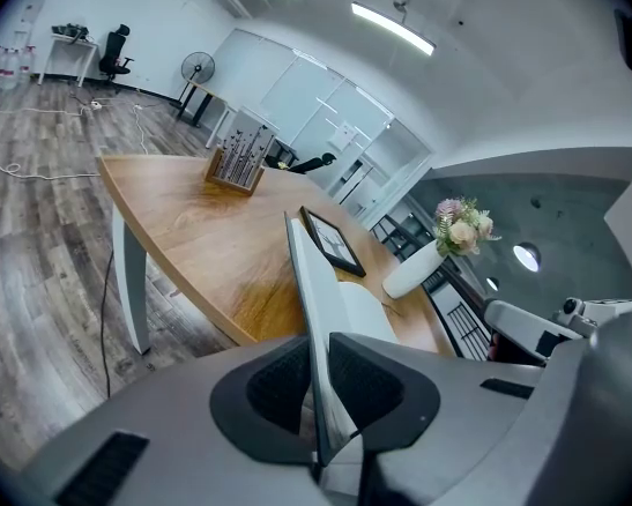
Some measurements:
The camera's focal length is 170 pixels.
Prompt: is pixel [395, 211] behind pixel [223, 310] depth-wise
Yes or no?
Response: Yes

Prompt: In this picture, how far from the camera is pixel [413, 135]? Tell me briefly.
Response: Estimated at 254.6 cm.

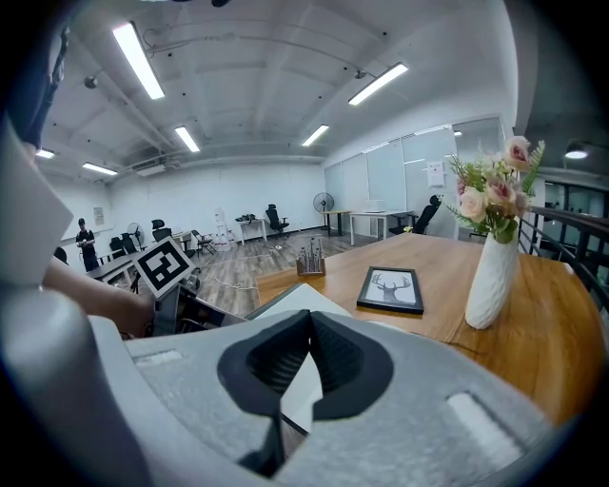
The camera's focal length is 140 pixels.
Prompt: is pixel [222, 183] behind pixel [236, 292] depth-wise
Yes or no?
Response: Yes

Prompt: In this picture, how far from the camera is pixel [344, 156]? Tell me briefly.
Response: Estimated at 415.9 cm.

